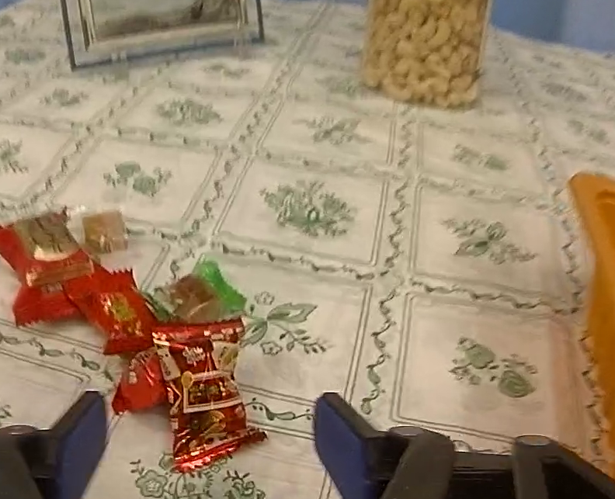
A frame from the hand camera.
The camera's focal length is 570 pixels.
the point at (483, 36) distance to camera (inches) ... 16.3
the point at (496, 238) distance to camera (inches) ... 12.0
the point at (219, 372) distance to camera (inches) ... 7.7
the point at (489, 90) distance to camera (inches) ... 18.3
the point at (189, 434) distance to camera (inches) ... 7.6
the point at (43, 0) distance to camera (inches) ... 23.9
